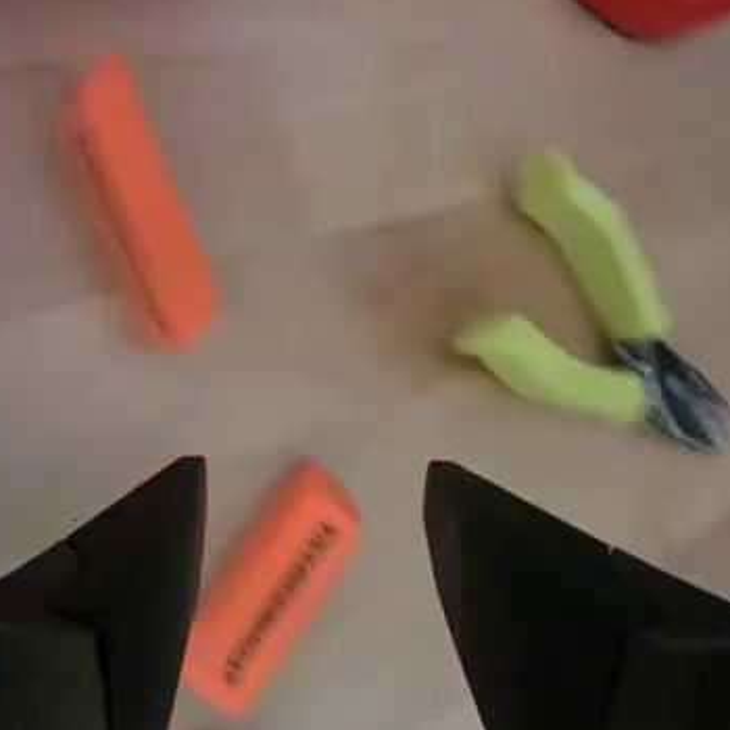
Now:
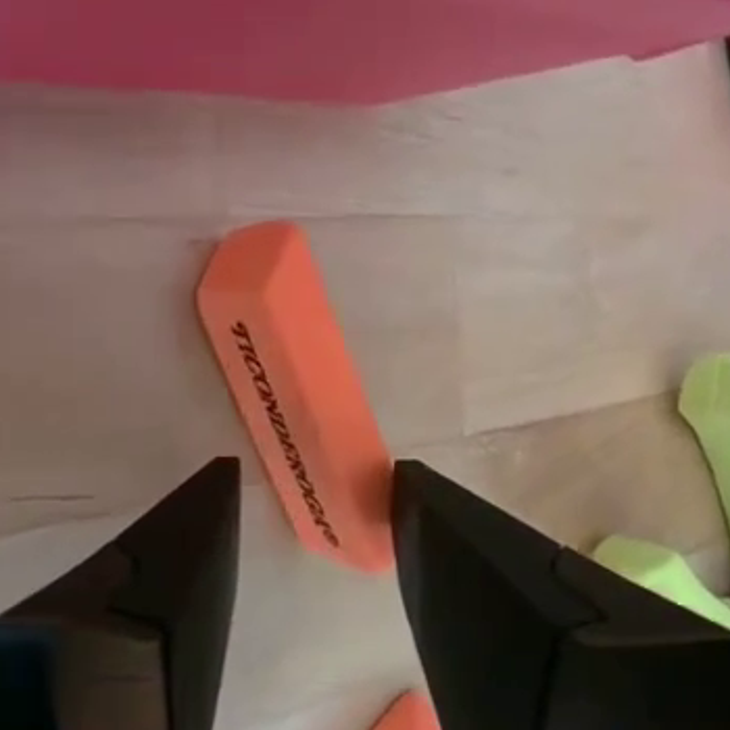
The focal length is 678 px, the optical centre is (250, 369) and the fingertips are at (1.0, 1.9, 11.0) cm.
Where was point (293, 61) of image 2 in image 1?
out of view
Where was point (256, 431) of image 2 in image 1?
[107, 242]
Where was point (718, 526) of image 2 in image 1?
[578, 308]
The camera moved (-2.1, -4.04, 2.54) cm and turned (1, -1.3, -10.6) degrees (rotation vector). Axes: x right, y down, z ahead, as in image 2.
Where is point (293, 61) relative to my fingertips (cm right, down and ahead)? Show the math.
Same point in image 1: out of view, so can't triangulate
Estimated depth ≈ 9.6 cm
Right of the camera = (x − centre x) × depth ÷ focal length = (293 − 250) × 9.6 ÷ 678 = 0.6 cm
Down from the camera = (y − centre y) × depth ÷ focal length = (61 − 369) × 9.6 ÷ 678 = -4.4 cm
From the fingertips = (right, down, depth) − fingertips = (0.6, -4.4, 9.6) − (1.0, 1.9, 11.0) = (-0.4, -6.3, -1.4) cm
Is that point where the fingertips would close? no
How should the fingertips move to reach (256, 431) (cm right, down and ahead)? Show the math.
Same point in image 1: (107, 242)
Lens distortion: small
With the camera's turn undone = (107, 242) rotated by (-1, 1.3, 10.6) degrees = (148, 232)
Shift in y = 232 − 431 = -199 px
Pixels from centre = 232 − 369 = -137 px
Depth = (focal length × move down − pixels from centre × move ahead) ÷ shift = (678 × (-4.04) − (-137) × 2.54) ÷ (-199) = (-2739.12 − (-347.98)) ÷ (-199) = -2391.14 ÷ (-199) = 12.0 cm
Right of the camera = (x − centre x) × depth ÷ focal length = (256 − 250) × 12.0 ÷ 678 = 0.1 cm
Down from the camera = (y − centre y) × depth ÷ focal length = (431 − 369) × 12.0 ÷ 678 = 1.1 cm
From the fingertips = (right, down, depth) − fingertips = (0.1, 1.1, 12.0) − (1.0, 1.9, 11.0) = (-0.9, -0.8, 1.0) cm
Is that point where the fingertips would close? maybe
